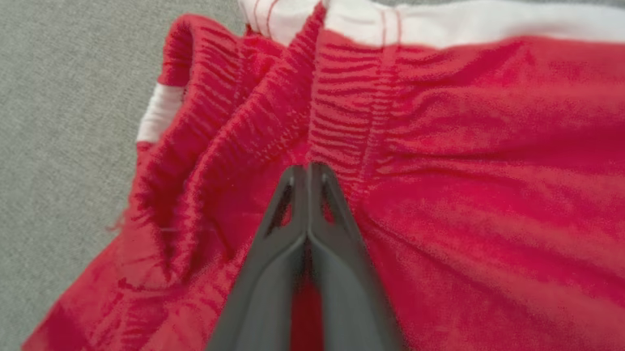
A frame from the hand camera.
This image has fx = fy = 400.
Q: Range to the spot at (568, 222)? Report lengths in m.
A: 0.096 metres.
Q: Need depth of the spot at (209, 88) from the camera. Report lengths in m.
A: 0.107 metres.
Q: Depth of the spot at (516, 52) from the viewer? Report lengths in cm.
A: 10.1 centimetres.
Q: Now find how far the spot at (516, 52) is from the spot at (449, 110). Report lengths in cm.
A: 2.4 centimetres.
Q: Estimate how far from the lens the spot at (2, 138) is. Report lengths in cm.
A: 18.0 centimetres.
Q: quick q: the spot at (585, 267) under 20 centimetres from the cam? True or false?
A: True.
